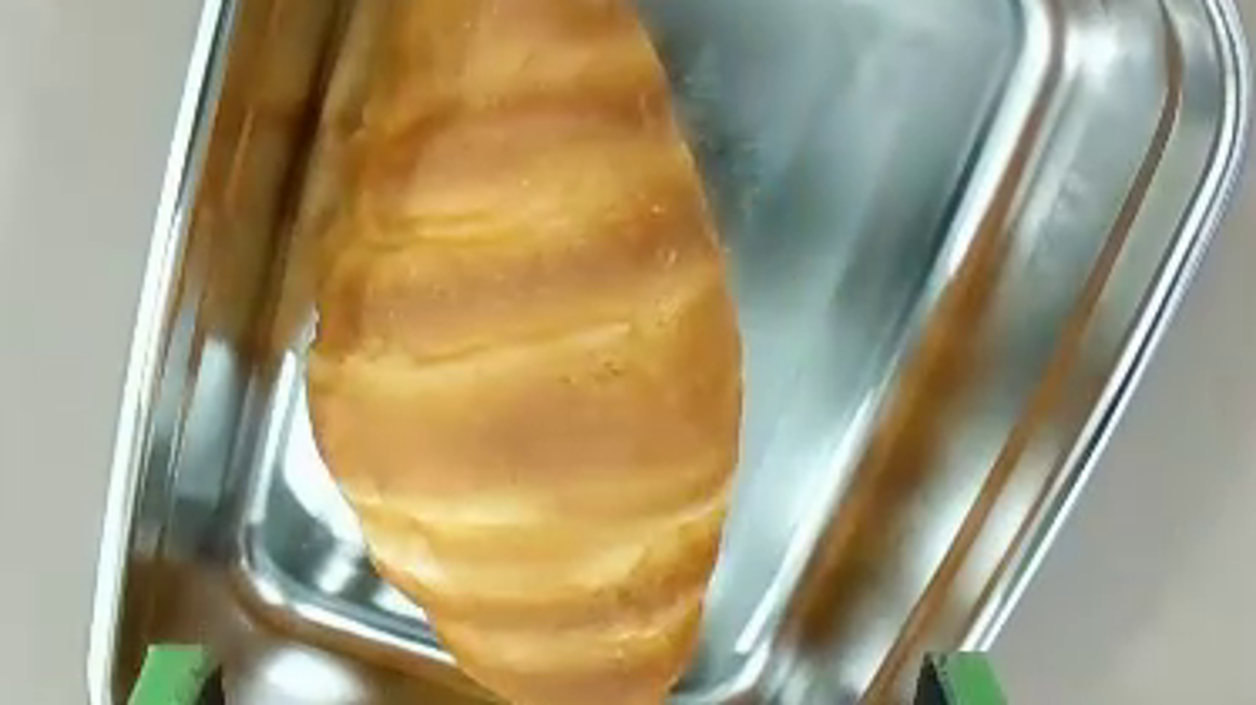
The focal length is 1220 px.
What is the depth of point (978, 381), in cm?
18.7
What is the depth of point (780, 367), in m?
0.209
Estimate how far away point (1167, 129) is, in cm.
14.8
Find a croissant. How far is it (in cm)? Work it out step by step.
Location: (522, 454)
Opposite edges: (314, 327), (737, 327)
Span in pixels = 737 - 314 = 423 px
True span ≈ 6.3 cm
Distance = focal length * true span / span in pixels = 1220 * 6.3 / 423 = 18.2 cm
